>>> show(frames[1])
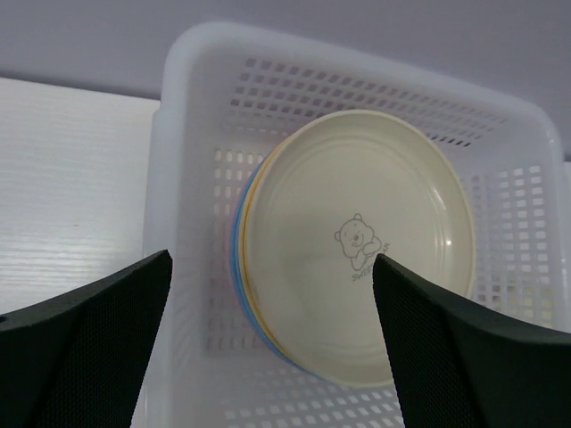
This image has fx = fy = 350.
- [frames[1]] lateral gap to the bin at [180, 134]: Left 2.2 inches
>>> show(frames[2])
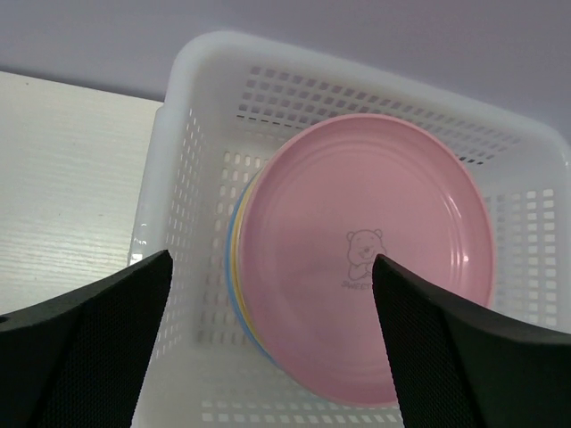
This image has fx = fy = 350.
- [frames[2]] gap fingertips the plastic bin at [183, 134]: 4.4 inches
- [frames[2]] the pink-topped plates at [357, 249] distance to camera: 10.2 inches
